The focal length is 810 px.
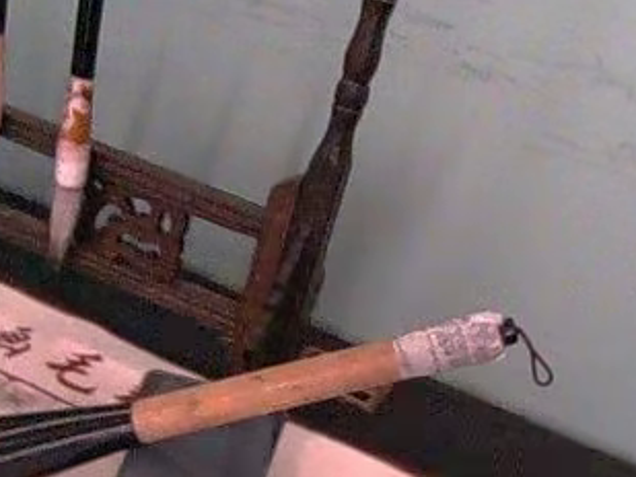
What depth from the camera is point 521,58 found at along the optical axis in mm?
382

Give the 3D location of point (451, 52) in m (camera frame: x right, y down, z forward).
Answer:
(0.066, -0.090, 0.395)

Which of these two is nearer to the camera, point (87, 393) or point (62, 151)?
point (62, 151)

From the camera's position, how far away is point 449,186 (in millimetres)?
417

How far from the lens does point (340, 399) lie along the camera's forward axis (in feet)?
1.332

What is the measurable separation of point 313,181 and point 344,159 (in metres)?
0.014

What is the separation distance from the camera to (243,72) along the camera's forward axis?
1.460ft

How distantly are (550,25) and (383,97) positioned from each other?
9.1 centimetres

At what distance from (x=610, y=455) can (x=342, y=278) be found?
7.01 inches

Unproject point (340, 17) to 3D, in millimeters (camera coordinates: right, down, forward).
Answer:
(12, -110, 412)

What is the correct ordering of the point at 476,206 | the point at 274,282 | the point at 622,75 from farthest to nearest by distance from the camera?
the point at 476,206, the point at 622,75, the point at 274,282

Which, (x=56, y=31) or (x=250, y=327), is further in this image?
(x=56, y=31)

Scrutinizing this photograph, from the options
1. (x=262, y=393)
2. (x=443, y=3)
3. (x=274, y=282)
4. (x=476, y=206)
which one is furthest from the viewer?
(x=476, y=206)

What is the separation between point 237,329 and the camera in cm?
33.2

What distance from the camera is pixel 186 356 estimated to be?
406 mm

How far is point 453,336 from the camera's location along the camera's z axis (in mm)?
234

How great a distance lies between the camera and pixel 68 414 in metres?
0.259

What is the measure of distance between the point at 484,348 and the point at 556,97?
190 mm

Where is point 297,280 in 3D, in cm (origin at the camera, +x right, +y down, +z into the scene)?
(-0.7, 1.7, 32.1)

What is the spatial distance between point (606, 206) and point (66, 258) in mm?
249

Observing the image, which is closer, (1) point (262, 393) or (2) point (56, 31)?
(1) point (262, 393)

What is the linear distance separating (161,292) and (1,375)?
0.269ft

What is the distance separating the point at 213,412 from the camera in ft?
0.796
